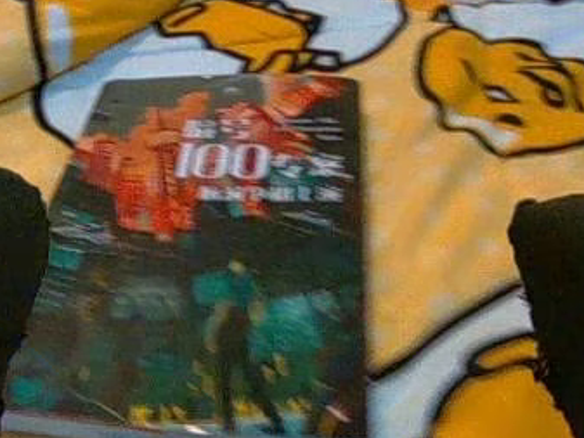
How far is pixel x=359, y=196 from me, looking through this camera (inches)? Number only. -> 12.1
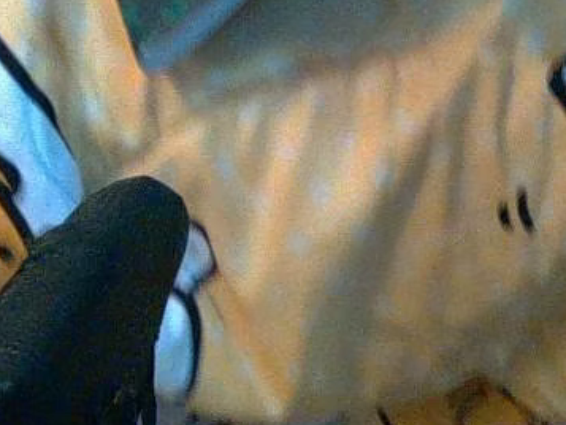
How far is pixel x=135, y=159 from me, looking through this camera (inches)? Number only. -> 11.8
